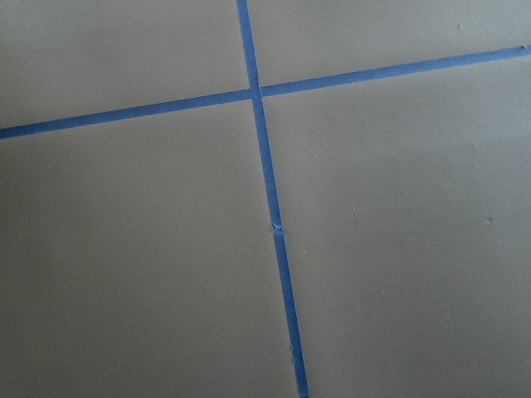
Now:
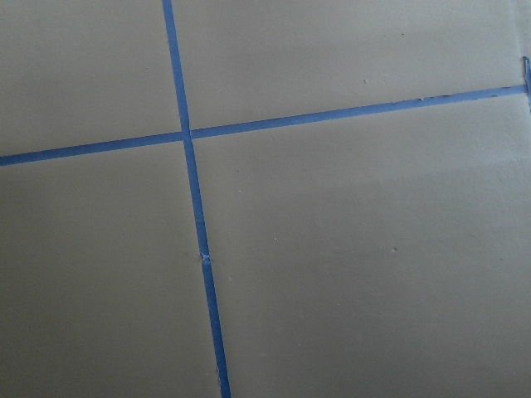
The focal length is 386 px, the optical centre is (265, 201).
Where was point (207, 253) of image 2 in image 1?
[279, 223]
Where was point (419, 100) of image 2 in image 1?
[522, 48]
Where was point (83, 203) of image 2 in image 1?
[146, 169]
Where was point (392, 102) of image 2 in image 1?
[491, 50]
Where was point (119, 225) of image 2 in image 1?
[184, 192]
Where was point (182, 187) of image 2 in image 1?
[251, 151]
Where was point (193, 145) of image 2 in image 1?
[263, 104]
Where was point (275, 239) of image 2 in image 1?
[353, 208]
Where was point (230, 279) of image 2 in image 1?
[304, 251]
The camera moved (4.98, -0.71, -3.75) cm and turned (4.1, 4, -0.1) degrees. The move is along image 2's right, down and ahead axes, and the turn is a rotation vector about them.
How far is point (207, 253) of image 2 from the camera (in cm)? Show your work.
Match in image 1: (279, 223)
Lens distortion: small
With the camera's turn undone = (279, 223) rotated by (-4.1, -4, 0.1) degrees = (252, 251)
Shift in x = 252 − 207 = 45 px
Pixels from centre = 252 − 265 = -13 px
Depth = (focal length × move right − pixels from centre × move ahead) / shift = (386 × 4.98 − (-13) × (-3.75)) / 45 = (1922.28 − 48.75) / 45 = 1873.53 / 45 = 41.6 cm
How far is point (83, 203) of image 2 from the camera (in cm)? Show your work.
Match in image 1: (146, 169)
Lens distortion: small
With the camera's turn undone = (146, 169) rotated by (-4.1, -4, 0.1) degrees = (116, 196)
Shift in x = 116 − 83 = 33 px
Pixels from centre = 116 − 265 = -149 px
Depth = (focal length × move right − pixels from centre × move ahead) / shift = (386 × 4.98 − (-149) × (-3.75)) / 33 = (1922.28 − 558.75) / 33 = 1363.53 / 33 = 41.3 cm
